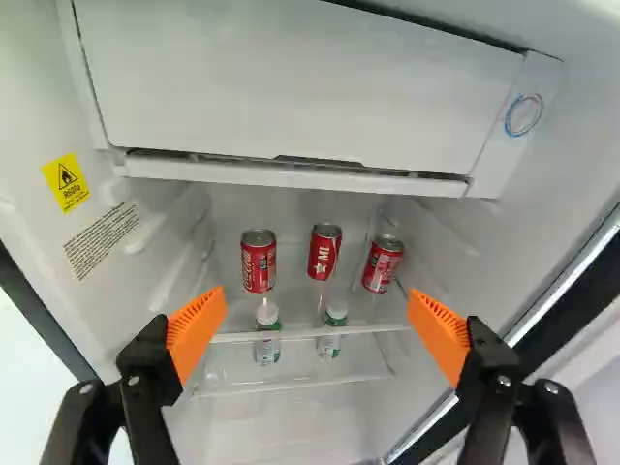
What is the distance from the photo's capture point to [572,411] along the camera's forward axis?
0.289ft

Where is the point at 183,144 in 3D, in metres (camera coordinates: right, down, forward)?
(-0.108, -0.077, 0.183)

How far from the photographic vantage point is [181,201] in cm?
33.4

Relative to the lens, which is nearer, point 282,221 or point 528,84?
point 528,84

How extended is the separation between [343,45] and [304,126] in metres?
0.060

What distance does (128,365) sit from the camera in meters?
0.099

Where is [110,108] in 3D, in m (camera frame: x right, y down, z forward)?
(-0.148, -0.095, 0.160)

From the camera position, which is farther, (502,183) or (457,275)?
(457,275)

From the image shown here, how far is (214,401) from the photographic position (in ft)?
1.742

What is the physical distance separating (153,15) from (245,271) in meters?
0.316

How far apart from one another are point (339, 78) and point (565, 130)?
0.700ft

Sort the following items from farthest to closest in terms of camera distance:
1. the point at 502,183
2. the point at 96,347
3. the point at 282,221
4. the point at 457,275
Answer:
the point at 282,221, the point at 457,275, the point at 502,183, the point at 96,347

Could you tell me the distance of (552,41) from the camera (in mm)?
182

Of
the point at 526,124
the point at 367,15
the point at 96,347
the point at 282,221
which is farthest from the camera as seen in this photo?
the point at 282,221

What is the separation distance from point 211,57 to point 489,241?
0.334m

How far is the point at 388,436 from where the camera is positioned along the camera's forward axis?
0.510m

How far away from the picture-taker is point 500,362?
0.341 feet

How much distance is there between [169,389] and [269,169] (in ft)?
0.574

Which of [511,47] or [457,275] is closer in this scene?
[511,47]

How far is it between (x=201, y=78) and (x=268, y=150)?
0.065 metres

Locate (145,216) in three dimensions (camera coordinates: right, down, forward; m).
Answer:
(-0.185, -0.027, 0.245)

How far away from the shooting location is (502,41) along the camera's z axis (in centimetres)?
18.2

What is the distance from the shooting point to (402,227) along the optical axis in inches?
18.30
